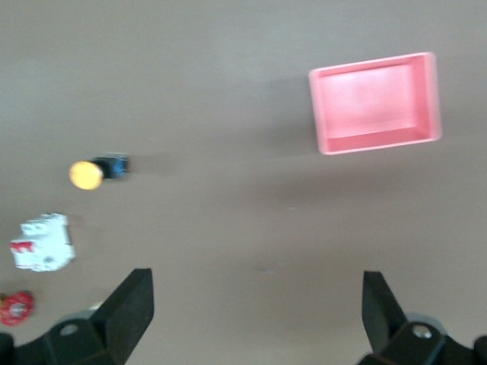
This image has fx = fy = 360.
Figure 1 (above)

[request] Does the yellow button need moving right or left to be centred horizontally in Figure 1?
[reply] right
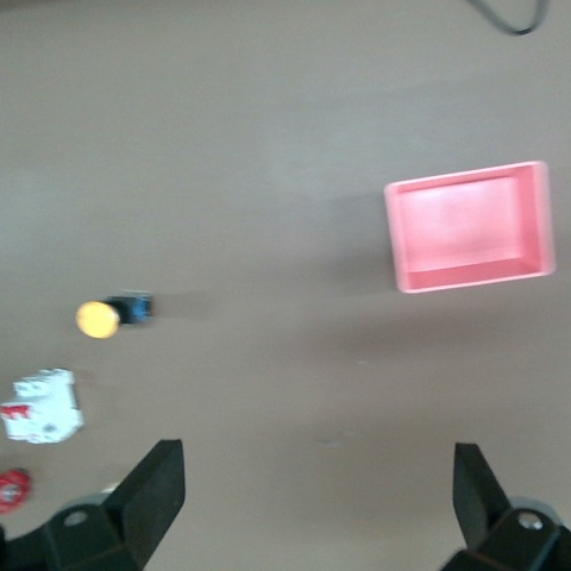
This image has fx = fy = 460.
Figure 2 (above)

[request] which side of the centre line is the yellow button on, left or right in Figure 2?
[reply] left
